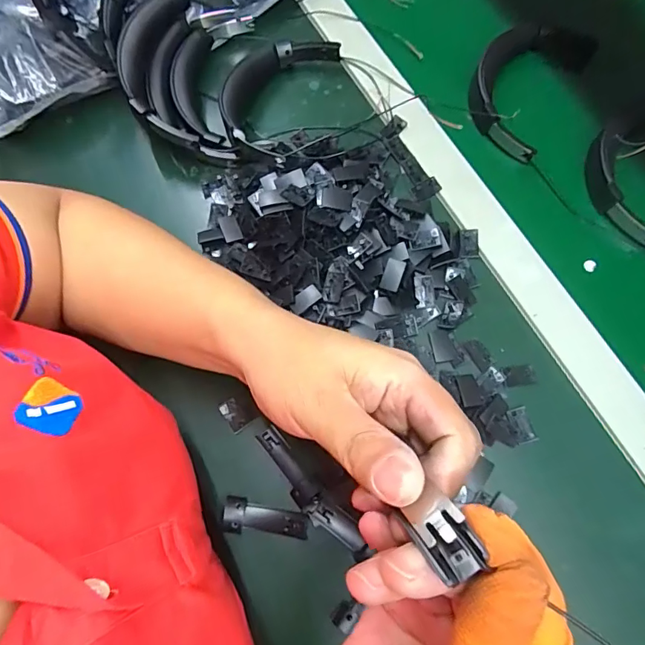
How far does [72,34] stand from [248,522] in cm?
43.4

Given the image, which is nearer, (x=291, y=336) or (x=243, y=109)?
(x=291, y=336)

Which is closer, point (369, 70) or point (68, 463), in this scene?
point (68, 463)

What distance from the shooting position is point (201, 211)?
41.9 centimetres

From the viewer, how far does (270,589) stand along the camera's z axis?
1.059ft

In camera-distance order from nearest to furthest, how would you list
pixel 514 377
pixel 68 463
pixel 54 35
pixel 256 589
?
pixel 68 463, pixel 256 589, pixel 514 377, pixel 54 35

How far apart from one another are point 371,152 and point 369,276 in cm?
12.4

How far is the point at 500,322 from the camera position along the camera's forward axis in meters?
0.372

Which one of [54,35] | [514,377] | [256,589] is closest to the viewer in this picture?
[256,589]

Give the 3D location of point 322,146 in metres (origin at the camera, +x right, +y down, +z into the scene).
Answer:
(0.000, -0.161, 0.418)

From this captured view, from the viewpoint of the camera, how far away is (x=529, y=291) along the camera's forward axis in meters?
0.378

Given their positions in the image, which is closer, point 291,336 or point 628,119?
point 291,336

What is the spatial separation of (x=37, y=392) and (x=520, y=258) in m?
0.357

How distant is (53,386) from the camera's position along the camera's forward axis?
0.687 feet

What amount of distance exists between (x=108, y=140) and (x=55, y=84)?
0.063 metres

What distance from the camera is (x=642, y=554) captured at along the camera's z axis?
322 mm

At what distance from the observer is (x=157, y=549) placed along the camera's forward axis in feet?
0.699

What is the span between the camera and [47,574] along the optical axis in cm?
16.5

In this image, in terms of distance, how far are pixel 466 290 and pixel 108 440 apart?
11.16 inches

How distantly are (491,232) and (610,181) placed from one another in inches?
4.16

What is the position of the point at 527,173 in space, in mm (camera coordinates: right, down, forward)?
(194, -141, 435)

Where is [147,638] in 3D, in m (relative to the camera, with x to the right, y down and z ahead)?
(-0.072, 0.131, 0.191)

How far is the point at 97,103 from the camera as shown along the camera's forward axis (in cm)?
43.8
